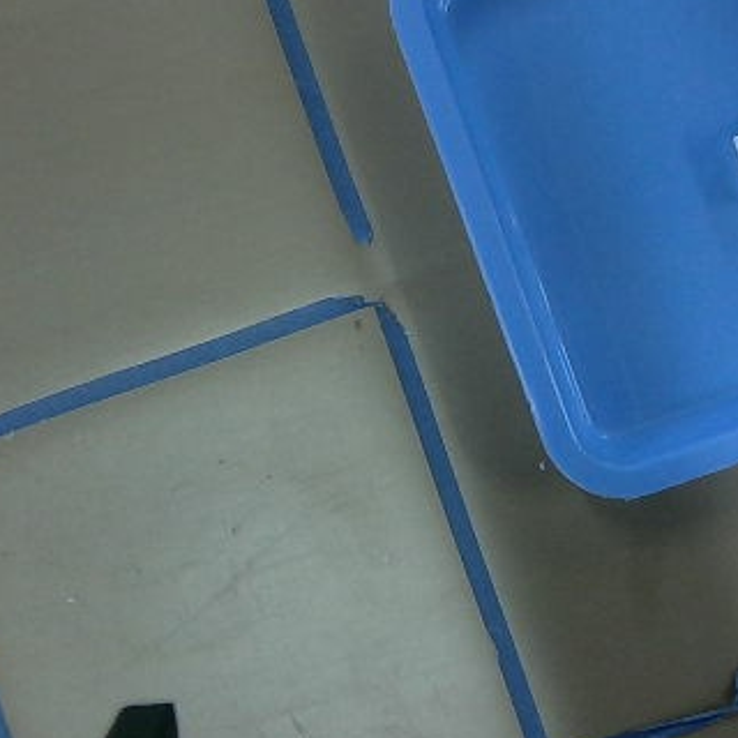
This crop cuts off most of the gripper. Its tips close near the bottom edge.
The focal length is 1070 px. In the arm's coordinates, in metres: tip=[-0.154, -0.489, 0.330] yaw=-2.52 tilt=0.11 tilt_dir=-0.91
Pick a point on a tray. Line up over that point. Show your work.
Tray: pixel (630, 303)
Going straight down, the gripper lands at: (464, 446)
Offset right in the picture ≈ 0.078 m
Offset up in the picture ≈ 0.066 m
Picture right, in the arm's axes = (cos(yaw), sin(yaw)) = (cos(-2.52), sin(-2.52)) = (-0.813, -0.582)
Picture up, in the arm's axes = (-sin(yaw), cos(yaw)) = (0.582, -0.813)
Move = offset right * picture right + offset up * picture up = 0.078 * (-0.813, -0.582) + 0.066 * (0.582, -0.813) = (-0.025, -0.099) m
Goal = tip + move = (-0.154, -0.489) + (-0.025, -0.099) = (-0.179, -0.588) m
Length of the move = sqrt((-0.025)^2 + (-0.099)^2) = 0.102 m
Lined up before moving (within 0.02 m)? 0.102 >= 0.02, so no
